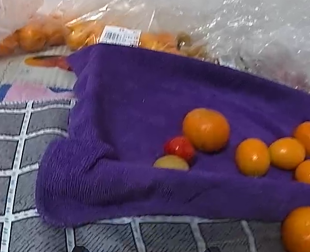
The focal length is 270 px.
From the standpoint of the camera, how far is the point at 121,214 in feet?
0.523

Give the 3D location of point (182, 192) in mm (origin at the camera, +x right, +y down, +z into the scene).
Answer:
(17, 41, 163)

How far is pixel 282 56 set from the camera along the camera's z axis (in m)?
0.366

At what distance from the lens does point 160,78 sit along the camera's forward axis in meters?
0.317

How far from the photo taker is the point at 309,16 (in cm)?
30.5

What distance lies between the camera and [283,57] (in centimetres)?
36.7

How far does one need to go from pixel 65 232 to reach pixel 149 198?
5.5cm

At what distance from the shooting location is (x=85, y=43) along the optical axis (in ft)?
1.185

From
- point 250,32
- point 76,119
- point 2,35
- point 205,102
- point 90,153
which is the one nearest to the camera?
point 90,153

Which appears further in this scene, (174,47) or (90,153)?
(174,47)

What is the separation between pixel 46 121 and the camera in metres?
0.212

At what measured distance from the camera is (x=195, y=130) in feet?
0.726

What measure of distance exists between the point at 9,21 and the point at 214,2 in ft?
0.946

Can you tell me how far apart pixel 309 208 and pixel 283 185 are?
0.032 m

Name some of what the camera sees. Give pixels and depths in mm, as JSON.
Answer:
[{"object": "purple towel", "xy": [151, 90], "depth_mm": 299}, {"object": "small red fruit", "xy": [180, 146], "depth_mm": 199}, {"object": "loose orange", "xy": [306, 233], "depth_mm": 159}]

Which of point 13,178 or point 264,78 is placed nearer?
point 13,178

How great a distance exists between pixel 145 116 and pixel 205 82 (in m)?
0.123

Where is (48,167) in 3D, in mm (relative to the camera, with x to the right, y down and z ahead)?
(-57, 21, 135)
